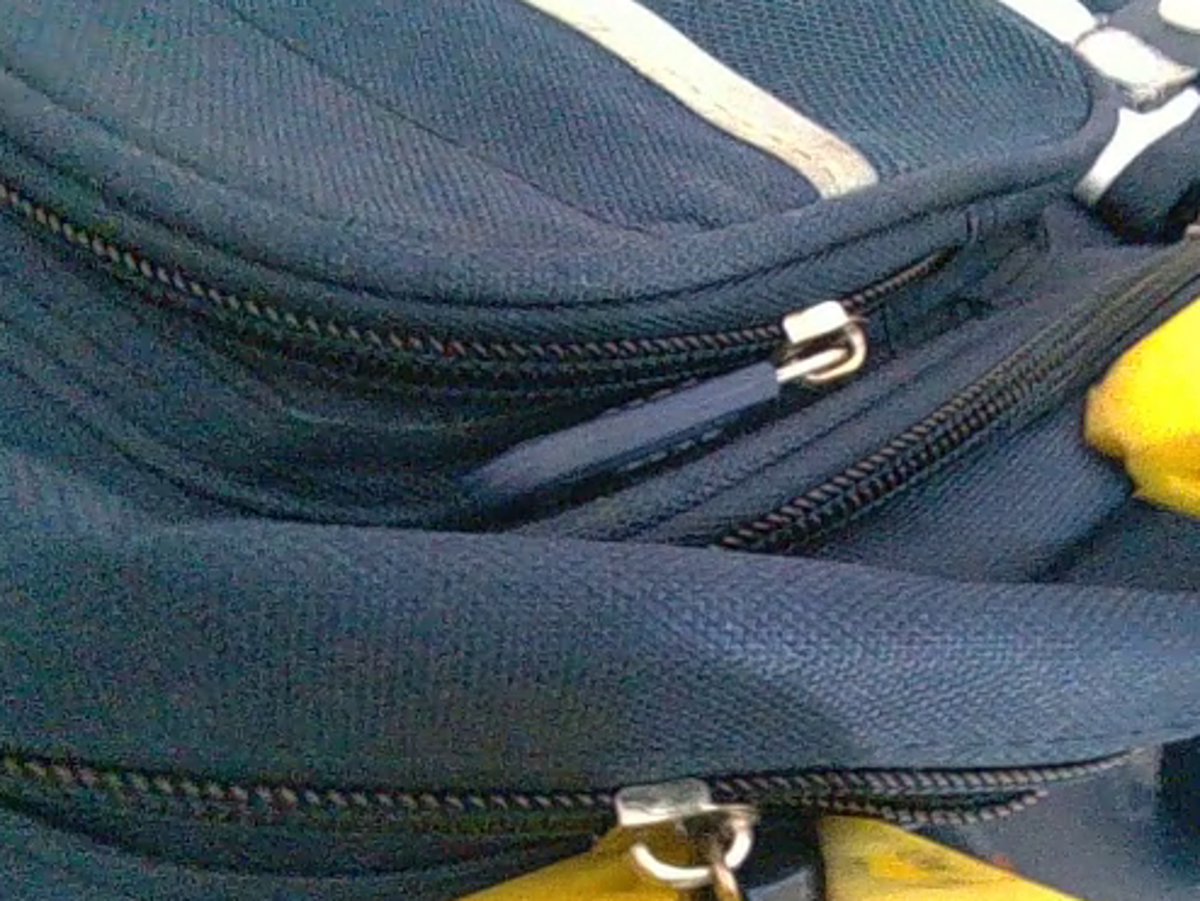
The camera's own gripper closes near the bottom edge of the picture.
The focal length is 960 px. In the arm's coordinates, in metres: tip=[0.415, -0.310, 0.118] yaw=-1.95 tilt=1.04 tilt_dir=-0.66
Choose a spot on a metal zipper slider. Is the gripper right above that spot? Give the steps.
Metal zipper slider: at (674, 817)
Where the gripper would land: (753, 870)
Gap right in the image: about -0.012 m
Gap up in the image: about 0.002 m
Image right, in the arm's axes = (cos(yaw), sin(yaw)) = (cos(-1.95), sin(-1.95)) = (-0.370, -0.929)
Image up, in the arm's axes = (-sin(yaw), cos(yaw)) = (0.929, -0.370)
Move = gap right * image right + gap up * image up = -0.012 * (-0.370, -0.929) + 0.002 * (0.929, -0.370) = (0.006, 0.010) m
Goal = tip + move = (0.415, -0.310) + (0.006, 0.010) = (0.421, -0.300) m
Distance to move = sqrt(0.006^2 + 0.010^2) = 0.012 m
Lined up (within 0.02 m)? 0.012 < 0.02, so yes
